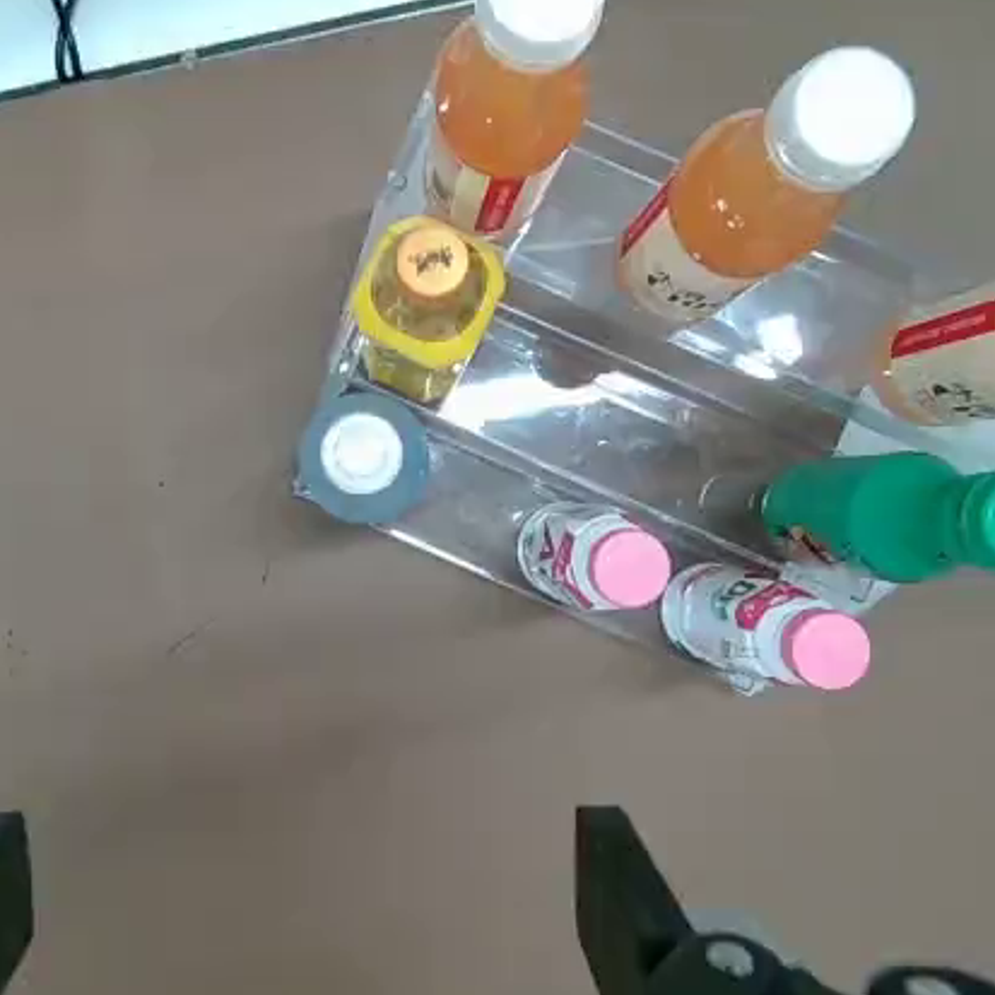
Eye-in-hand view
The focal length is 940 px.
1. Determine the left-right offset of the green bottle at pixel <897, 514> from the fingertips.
0.260 m to the right.
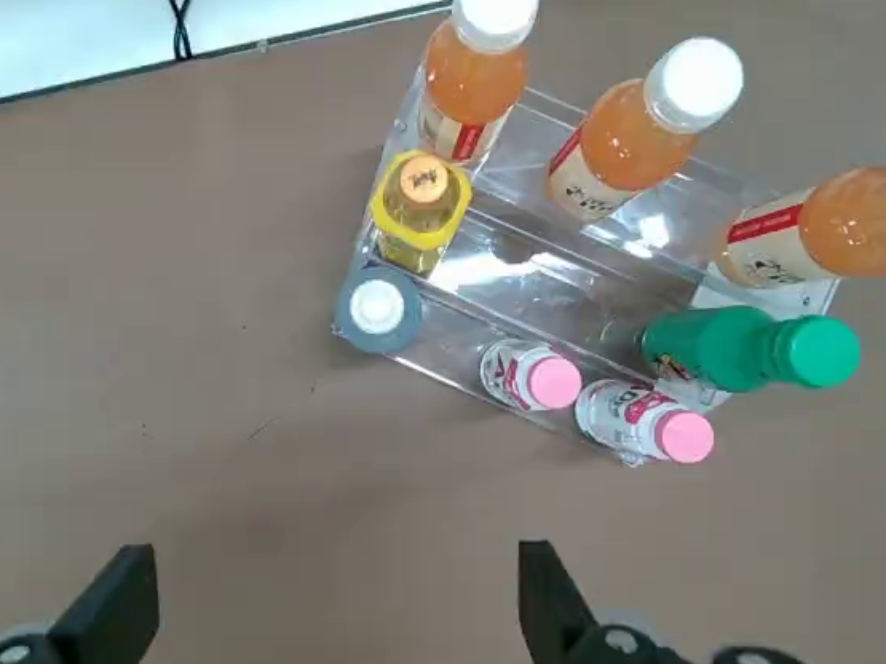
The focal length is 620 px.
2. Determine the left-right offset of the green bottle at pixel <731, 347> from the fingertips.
0.260 m to the right.
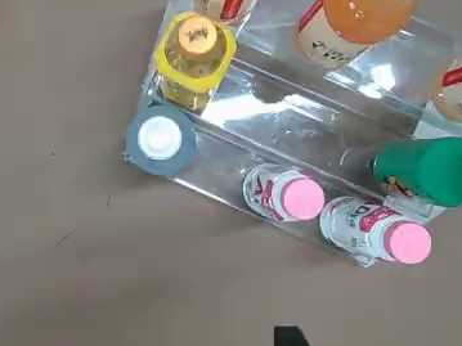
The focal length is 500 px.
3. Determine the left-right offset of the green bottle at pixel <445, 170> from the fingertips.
0.260 m to the right.
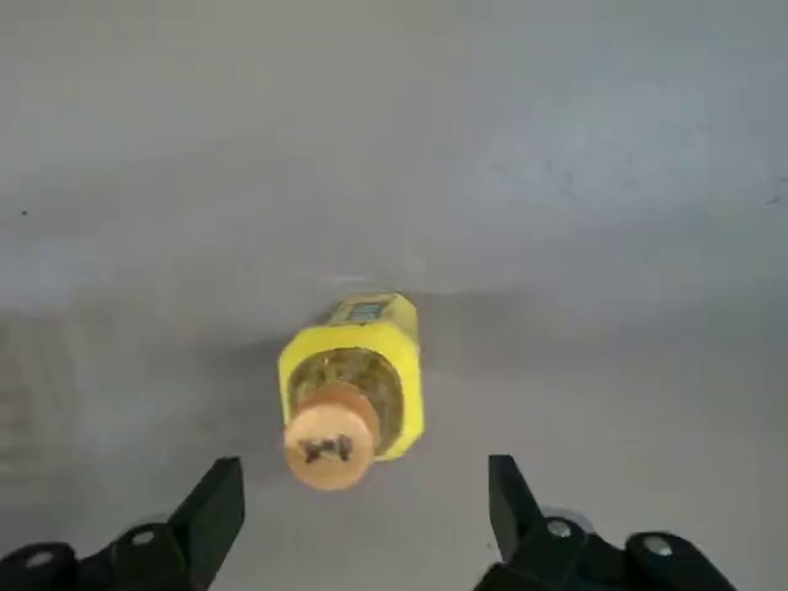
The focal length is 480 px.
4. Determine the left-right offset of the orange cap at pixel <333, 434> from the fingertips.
0.011 m to the left.
